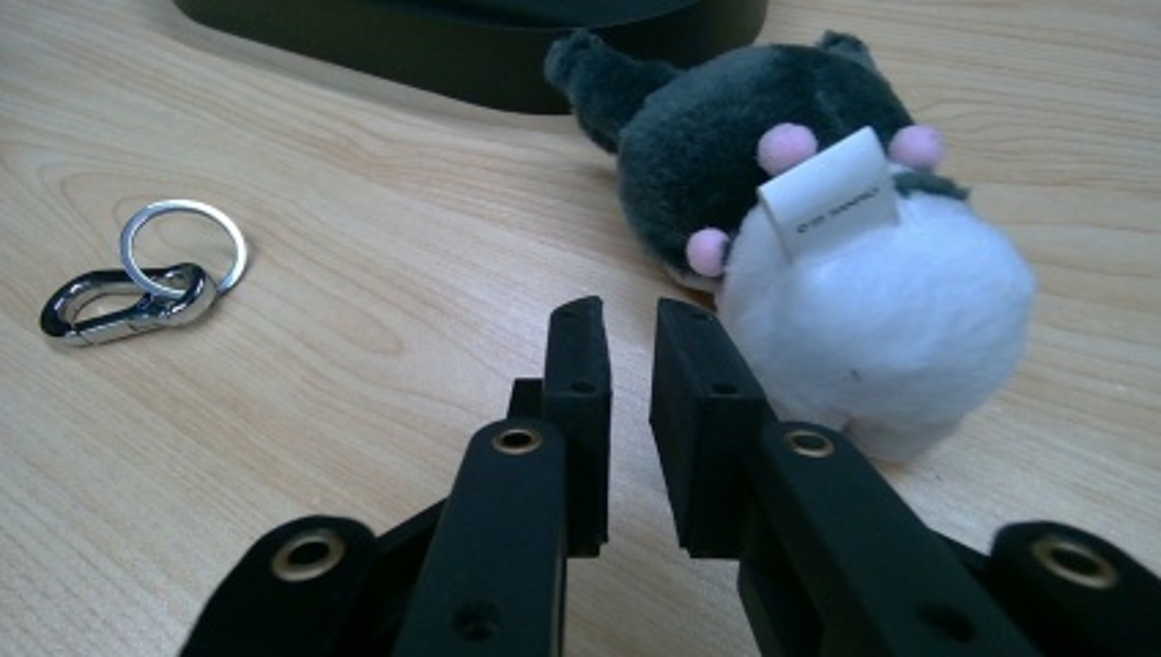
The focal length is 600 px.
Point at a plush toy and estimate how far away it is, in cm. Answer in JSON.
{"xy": [822, 228], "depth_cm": 9.2}
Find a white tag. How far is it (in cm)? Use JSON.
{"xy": [831, 192], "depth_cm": 8.9}
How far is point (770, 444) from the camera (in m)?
0.070
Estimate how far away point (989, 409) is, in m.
0.131
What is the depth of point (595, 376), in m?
0.078
